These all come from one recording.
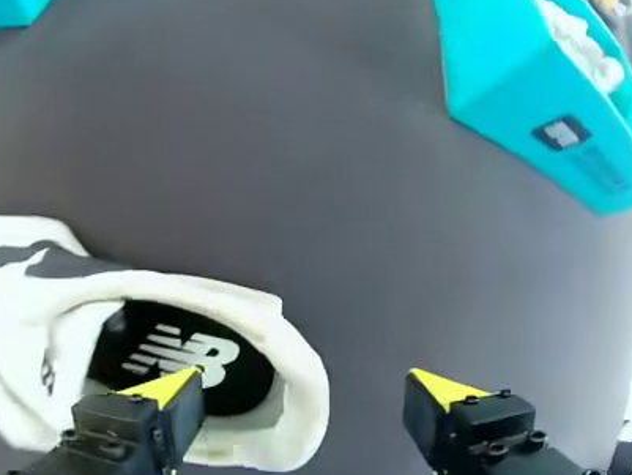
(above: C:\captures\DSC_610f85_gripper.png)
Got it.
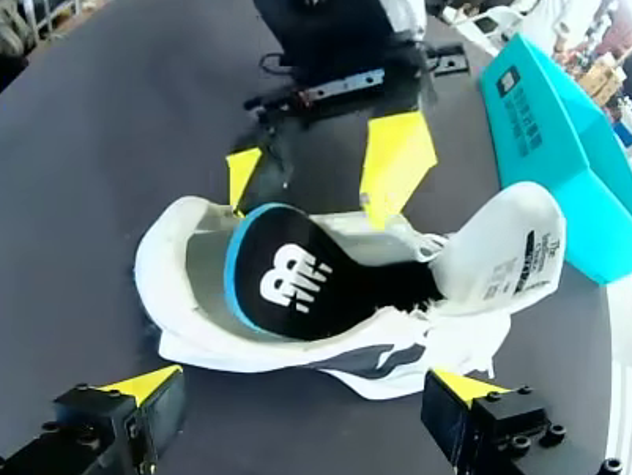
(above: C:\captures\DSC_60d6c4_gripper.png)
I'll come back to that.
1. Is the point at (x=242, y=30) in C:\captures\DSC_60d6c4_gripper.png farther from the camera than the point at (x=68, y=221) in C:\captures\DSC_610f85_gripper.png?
Yes.
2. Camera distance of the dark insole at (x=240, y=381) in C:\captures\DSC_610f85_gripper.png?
16.2 cm.
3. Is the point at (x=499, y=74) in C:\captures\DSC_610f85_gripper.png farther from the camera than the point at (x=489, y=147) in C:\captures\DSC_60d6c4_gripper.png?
No.
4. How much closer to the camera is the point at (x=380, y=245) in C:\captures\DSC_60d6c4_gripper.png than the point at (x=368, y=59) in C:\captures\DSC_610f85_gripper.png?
8.6 cm.
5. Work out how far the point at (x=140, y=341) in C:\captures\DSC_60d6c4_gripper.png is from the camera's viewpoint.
19.9 cm.
